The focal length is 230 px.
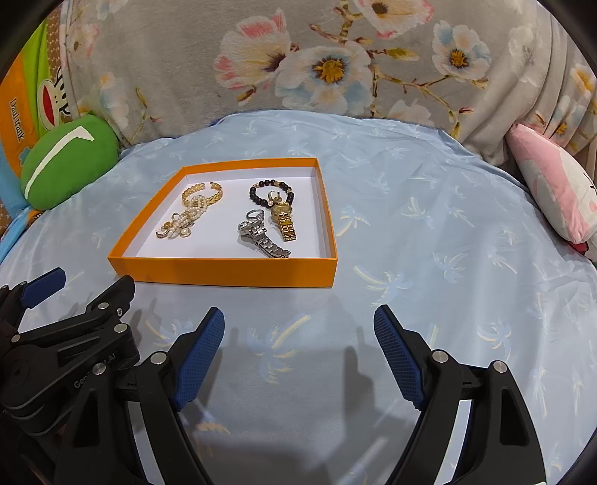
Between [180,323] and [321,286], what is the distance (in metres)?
0.114

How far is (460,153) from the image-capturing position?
0.439 meters

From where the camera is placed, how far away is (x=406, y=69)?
0.350m

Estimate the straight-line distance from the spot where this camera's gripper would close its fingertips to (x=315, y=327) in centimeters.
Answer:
3.1

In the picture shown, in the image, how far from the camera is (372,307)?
6.50 inches

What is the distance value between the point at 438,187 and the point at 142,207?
0.456 m

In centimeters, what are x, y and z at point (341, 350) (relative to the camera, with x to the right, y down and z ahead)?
(2.8, 6.5, 14.0)

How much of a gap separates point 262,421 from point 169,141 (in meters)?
0.616

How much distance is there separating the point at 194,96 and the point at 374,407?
642mm

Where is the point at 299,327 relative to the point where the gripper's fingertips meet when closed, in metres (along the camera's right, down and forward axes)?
(-0.002, 0.016, 0.025)

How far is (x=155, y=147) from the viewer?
17.89 inches

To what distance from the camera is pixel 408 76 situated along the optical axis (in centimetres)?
36.3

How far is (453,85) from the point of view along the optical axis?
13.59 inches

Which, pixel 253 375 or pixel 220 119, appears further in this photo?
pixel 220 119

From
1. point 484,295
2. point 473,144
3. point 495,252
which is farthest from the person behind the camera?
point 473,144

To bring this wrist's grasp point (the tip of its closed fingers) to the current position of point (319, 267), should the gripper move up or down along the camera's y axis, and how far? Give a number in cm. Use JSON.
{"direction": "up", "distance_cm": 2.5}

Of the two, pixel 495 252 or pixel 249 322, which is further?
pixel 495 252

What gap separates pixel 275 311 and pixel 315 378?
0.188 ft

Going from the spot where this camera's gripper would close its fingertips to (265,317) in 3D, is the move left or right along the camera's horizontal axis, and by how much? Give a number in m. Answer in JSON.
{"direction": "left", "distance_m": 0.026}

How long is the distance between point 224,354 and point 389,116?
1.903 ft

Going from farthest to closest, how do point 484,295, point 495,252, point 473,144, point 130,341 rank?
point 473,144 → point 495,252 → point 484,295 → point 130,341

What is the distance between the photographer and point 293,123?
0.430 metres

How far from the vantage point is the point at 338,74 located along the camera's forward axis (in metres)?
0.388

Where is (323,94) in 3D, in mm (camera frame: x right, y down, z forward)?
(54, -353, 435)

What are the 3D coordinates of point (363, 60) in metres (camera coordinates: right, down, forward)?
(0.137, -0.407, 0.354)

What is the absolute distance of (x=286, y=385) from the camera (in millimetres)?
123

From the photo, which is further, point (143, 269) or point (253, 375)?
point (143, 269)
